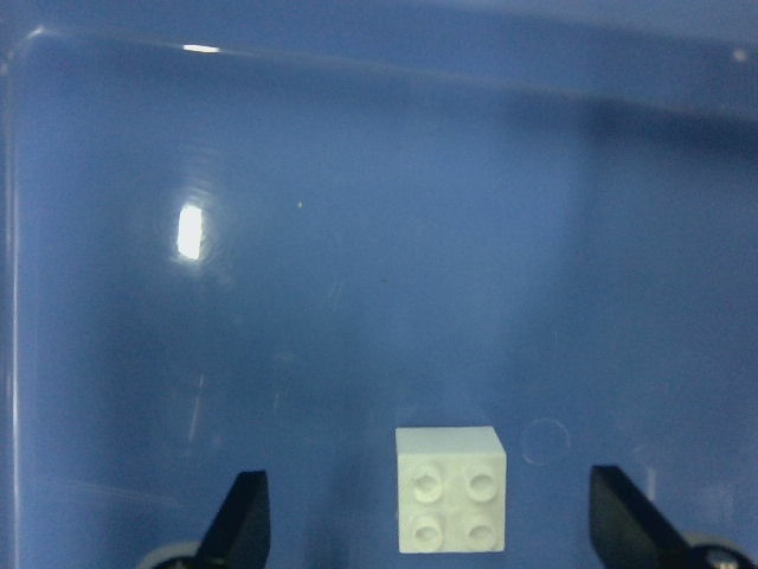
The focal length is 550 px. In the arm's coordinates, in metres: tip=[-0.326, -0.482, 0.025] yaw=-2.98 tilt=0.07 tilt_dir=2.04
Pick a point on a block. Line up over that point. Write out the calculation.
Block: at (451, 467)
Going straight down, the gripper lands at: (424, 482)
Gap right in the picture ≈ 0.009 m
Gap up in the picture ≈ 0.003 m
Picture right, in the arm's axes = (cos(yaw), sin(yaw)) = (cos(-2.98), sin(-2.98)) = (-0.987, -0.161)
Picture up, in the arm's axes = (-sin(yaw), cos(yaw)) = (0.161, -0.987)
Move = gap right * picture right + gap up * picture up = 0.009 * (-0.987, -0.161) + 0.003 * (0.161, -0.987) = (-0.008, -0.004) m
New position = tip + move = (-0.326, -0.482) + (-0.008, -0.004) = (-0.334, -0.486) m
Length of the move = sqrt((-0.008)^2 + (-0.004)^2) = 0.009 m
Already lined up (within 0.02 m)? 0.009 < 0.02, so yes
